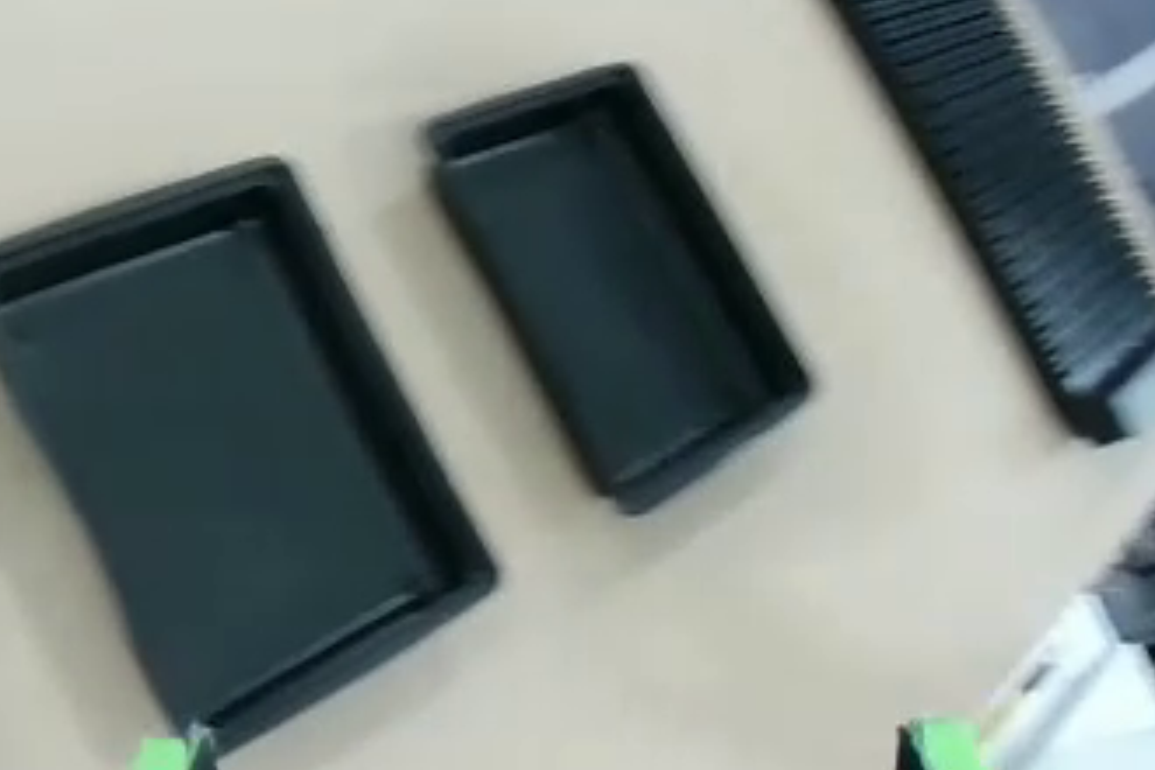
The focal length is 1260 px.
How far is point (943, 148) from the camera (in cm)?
75.0
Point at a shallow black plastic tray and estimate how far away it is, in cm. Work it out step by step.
Position in the image: (656, 348)
Edges: (520, 91), (716, 463)
Size in pixels = √((716 - 520)² + (463 - 91)²) = 420 px
True size ≈ 18.9 cm
Depth = focal length · true size / size in pixels = 1260 · 18.9 / 420 = 56.7 cm
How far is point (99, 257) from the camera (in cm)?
44.1
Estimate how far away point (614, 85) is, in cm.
60.2
